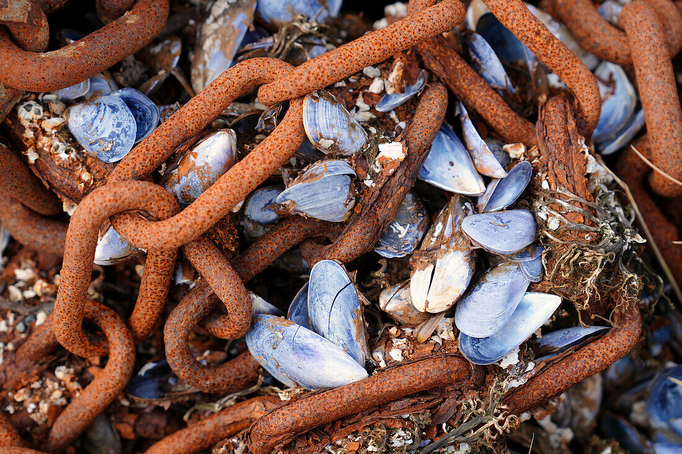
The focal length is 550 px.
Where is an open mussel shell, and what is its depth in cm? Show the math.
Pixel: (299, 355)
Endpoints: (247, 332), (366, 377)
Apparent size = sqrt((366 - 247)^2 + (377 - 332)^2) = 127 px
Actual size: about 5.0 cm
Distance from the camera = focal length * actual size / apparent size = 550 * 5.0 / 127 = 21.7 cm
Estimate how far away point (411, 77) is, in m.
0.229
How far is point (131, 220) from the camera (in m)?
0.185
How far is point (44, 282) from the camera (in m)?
0.262
